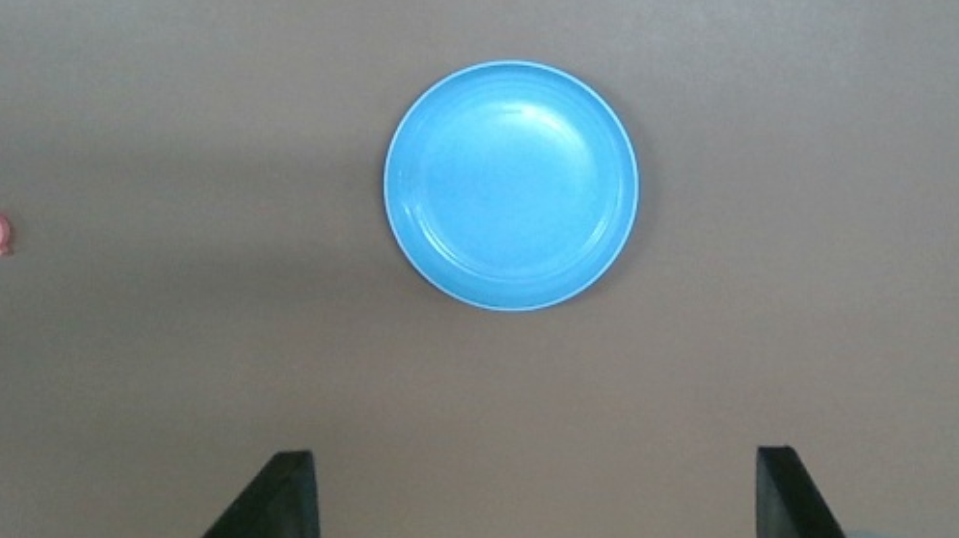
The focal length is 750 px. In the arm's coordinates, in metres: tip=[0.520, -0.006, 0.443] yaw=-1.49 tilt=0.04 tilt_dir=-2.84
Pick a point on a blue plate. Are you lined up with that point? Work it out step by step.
Blue plate: at (512, 172)
Going straight down, the gripper lands at: (564, 178)
Gap right in the picture ≈ -0.042 m
Gap up in the picture ≈ 0.005 m
Picture right, in the arm's axes = (cos(yaw), sin(yaw)) = (cos(-1.49), sin(-1.49)) = (0.081, -0.997)
Picture up, in the arm's axes = (-sin(yaw), cos(yaw)) = (0.997, 0.081)
Move = gap right × picture right + gap up × picture up = -0.042 × (0.081, -0.997) + 0.005 × (0.997, 0.081) = (0.002, 0.042) m
Goal = tip + move = (0.520, -0.006) + (0.002, 0.042) = (0.522, 0.036) m
Length of the move = √(0.002² + 0.042²) = 0.042 m
Lined up (within 0.02 m)? 0.042 ≥ 0.02, so no
